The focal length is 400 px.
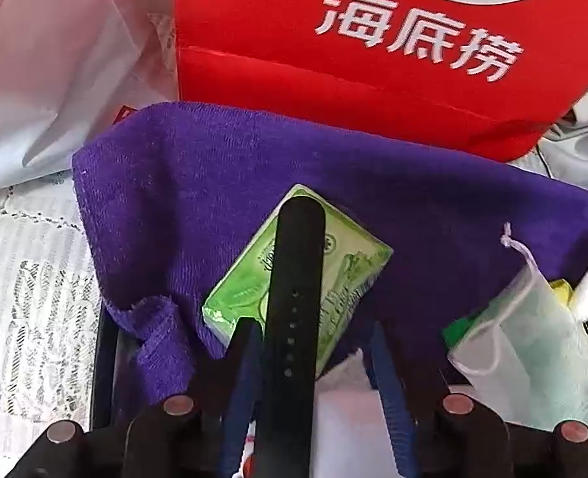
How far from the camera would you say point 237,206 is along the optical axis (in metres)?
0.19

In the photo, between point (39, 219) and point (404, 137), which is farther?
point (404, 137)

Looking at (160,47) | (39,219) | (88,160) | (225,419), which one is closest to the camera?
(225,419)

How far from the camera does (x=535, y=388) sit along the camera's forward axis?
0.15 meters

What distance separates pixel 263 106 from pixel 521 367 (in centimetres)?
18.4

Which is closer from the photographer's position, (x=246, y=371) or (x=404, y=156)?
(x=246, y=371)

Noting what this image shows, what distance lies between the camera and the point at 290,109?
204 mm

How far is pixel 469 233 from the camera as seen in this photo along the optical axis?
0.713 ft

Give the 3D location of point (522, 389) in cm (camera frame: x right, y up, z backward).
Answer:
(10.2, -6.9, -14.9)

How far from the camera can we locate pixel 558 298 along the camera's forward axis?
0.602 ft

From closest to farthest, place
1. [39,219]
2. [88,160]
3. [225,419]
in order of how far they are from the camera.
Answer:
[225,419], [88,160], [39,219]

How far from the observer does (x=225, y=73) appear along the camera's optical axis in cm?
18.8

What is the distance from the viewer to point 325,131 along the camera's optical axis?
18.7 cm

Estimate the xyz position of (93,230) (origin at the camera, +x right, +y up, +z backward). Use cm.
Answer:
(-7.9, 0.3, -14.2)

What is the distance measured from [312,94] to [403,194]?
0.07 m

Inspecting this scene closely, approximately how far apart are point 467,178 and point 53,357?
23.2 cm

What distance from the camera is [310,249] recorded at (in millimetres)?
157

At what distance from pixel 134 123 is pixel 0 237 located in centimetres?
9.7

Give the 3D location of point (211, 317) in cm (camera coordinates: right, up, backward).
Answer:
(-3.2, -3.0, -15.0)

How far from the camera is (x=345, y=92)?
19.0 centimetres

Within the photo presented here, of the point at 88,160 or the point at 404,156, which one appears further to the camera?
the point at 404,156

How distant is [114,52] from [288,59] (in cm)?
8.8

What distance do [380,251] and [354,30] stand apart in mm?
99
